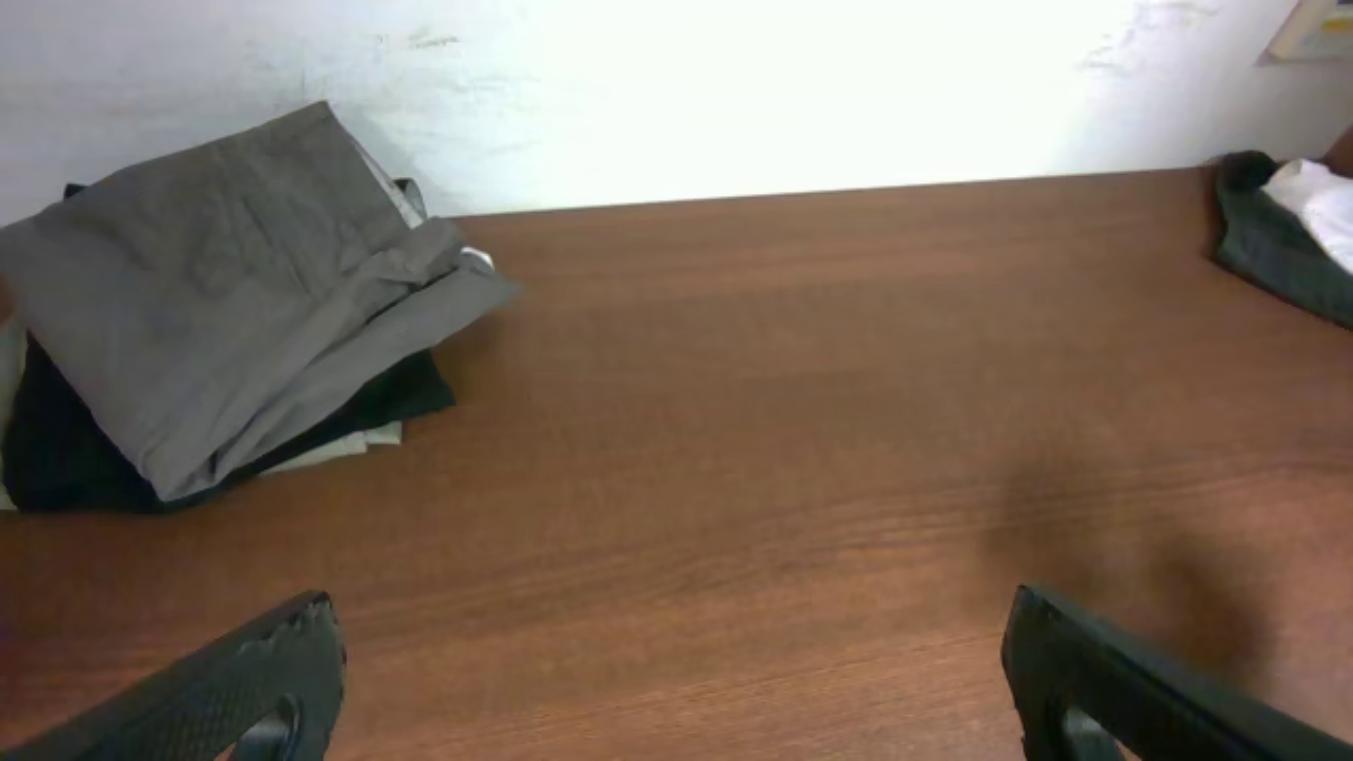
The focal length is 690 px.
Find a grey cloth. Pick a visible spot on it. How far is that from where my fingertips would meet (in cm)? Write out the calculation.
Where the fingertips would meet: at (672, 624), depth ≈ 9.5 cm
Grey cloth: at (227, 284), depth ≈ 49.3 cm
Forward = object depth - fingertip depth = 49.3 - 9.5 = 39.8 cm
Right of the fingertips ≈ -32.6 cm
Down from the fingertips ≈ -10.4 cm
Total distance = sqrt(forward^2 + right^2 + down^2) = sqrt(39.8^2 + (-32.6)^2 + (-10.4)^2) = 52.5 cm
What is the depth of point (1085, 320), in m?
0.649
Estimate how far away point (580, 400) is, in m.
0.537
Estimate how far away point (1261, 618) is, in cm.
46.0
